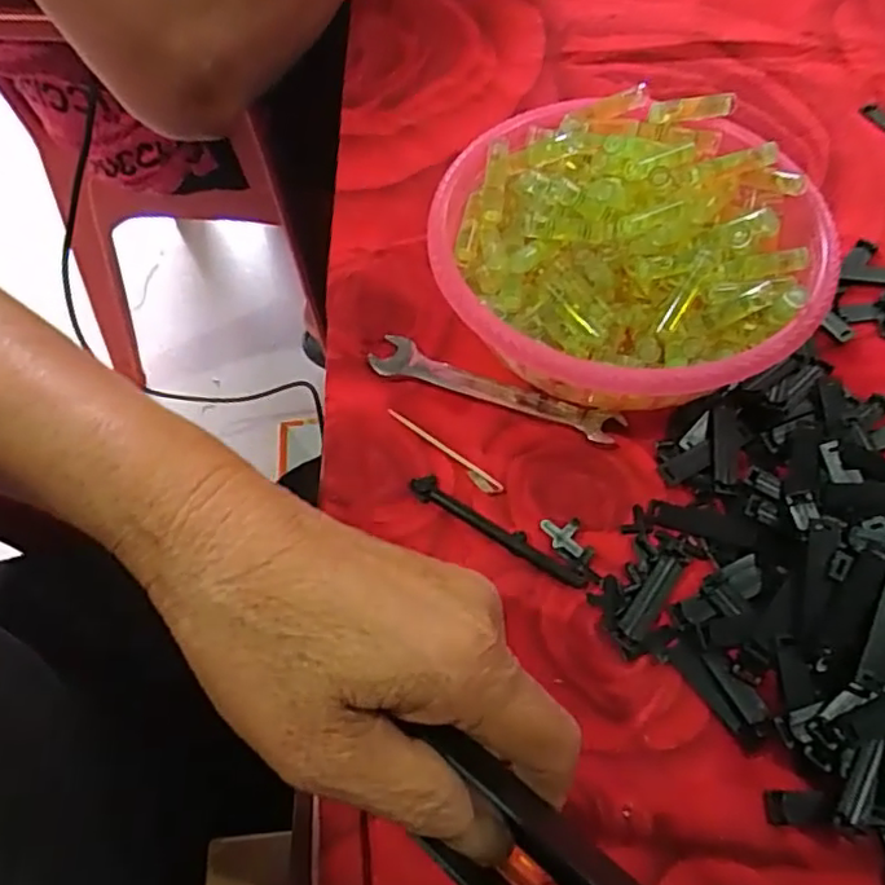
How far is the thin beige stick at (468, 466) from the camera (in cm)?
31.7
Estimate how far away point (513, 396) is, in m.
0.333
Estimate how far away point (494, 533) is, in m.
0.296
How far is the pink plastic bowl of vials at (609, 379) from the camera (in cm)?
33.5
